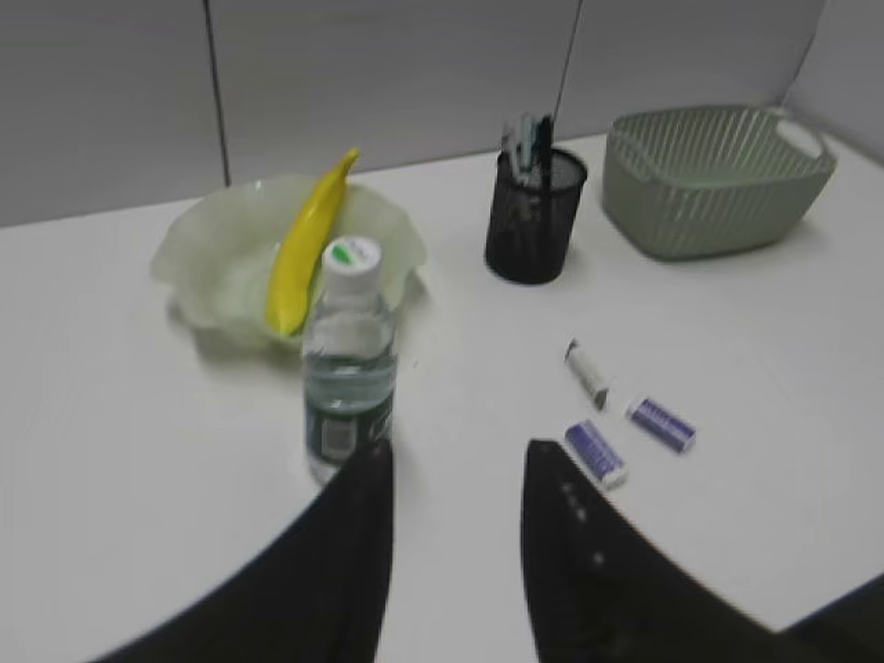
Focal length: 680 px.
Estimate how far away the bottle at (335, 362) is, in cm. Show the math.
Actual size ≈ 5.4 cm
Endpoints: (303, 362), (395, 362)
Size in pixels = 395 - 303 = 92 px
Distance from the camera = focal length × actual size / size in pixels = 680 × 5.4 / 92 = 39.9 cm
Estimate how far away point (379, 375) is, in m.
0.403
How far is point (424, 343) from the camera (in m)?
0.538
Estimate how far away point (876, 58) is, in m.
0.857
